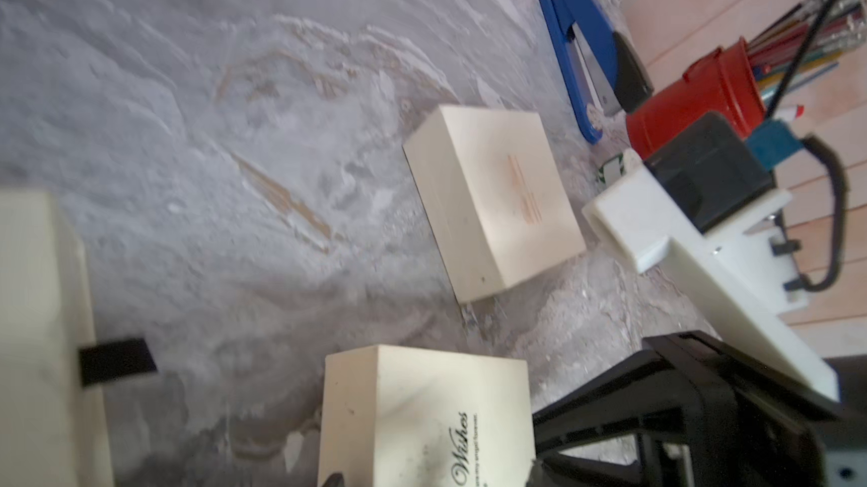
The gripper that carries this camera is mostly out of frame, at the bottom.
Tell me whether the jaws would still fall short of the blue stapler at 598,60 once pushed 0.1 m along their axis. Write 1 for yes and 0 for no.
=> 1
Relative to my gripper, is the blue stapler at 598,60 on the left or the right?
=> Hmm, right.
